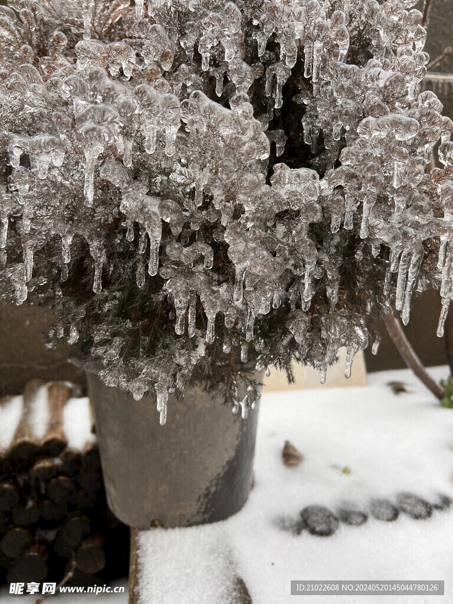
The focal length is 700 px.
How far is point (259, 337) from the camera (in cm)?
75.1
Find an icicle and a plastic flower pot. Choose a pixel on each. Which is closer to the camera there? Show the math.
Icicle: pixel (410, 284), depth: about 68.9 cm
Plastic flower pot: pixel (172, 456), depth: about 87.4 cm
Comparison: 68.9 < 87.4
Answer: icicle
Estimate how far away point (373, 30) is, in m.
0.760
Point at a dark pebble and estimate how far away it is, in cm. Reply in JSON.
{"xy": [318, 521], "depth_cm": 90.5}
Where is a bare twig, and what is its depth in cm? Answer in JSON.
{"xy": [410, 354], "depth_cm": 121.3}
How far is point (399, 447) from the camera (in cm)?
108.0
